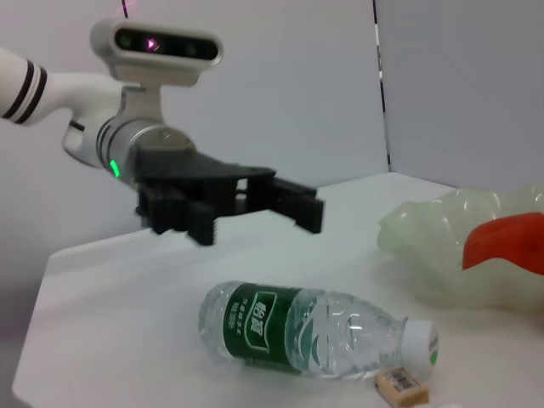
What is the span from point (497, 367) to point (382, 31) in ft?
2.17

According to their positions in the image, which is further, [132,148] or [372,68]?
[372,68]

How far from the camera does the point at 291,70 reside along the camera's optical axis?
0.87 meters

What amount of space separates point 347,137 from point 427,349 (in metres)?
0.63

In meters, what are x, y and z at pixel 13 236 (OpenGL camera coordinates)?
(-0.405, -0.048, -0.796)

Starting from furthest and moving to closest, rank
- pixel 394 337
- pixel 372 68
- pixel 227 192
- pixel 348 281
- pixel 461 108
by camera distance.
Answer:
pixel 372 68 > pixel 461 108 > pixel 348 281 > pixel 394 337 > pixel 227 192

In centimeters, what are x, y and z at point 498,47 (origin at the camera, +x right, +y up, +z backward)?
(27.5, 19.7, -64.7)

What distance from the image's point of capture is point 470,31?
686mm

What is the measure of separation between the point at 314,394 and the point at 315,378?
0.02 metres

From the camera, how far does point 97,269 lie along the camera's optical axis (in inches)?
26.95

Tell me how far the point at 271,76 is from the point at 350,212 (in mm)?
275

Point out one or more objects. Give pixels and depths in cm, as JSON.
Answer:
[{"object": "plate", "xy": [442, 238], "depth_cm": 54.9}, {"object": "eraser", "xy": [401, 384], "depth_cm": 33.6}]

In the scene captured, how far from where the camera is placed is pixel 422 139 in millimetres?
843

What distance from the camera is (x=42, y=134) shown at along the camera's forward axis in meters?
0.78

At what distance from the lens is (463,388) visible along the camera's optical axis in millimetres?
344

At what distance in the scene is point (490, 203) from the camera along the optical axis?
56.6cm

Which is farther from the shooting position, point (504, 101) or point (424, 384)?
point (504, 101)

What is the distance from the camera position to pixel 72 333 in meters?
0.51
